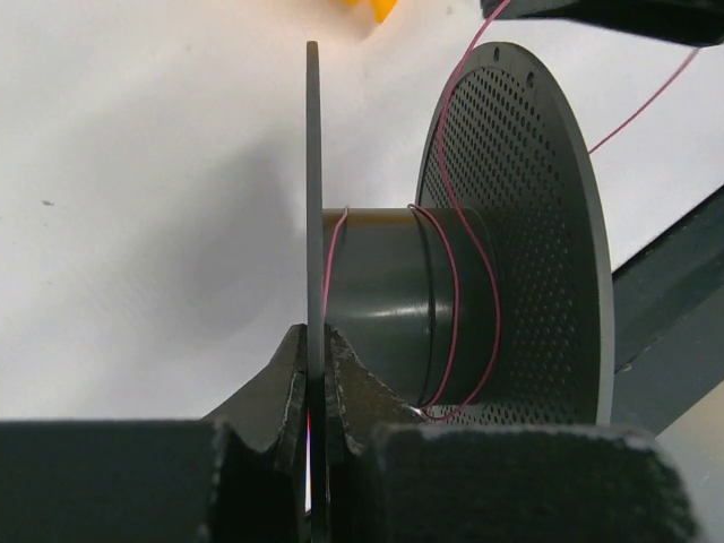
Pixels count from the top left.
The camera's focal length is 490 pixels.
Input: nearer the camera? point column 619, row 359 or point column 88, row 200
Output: Point column 88, row 200
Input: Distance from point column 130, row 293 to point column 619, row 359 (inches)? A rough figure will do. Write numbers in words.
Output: Fifteen inches
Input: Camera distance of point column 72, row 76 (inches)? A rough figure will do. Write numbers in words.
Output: Twelve inches
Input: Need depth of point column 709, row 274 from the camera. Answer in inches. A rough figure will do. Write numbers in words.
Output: Sixteen inches
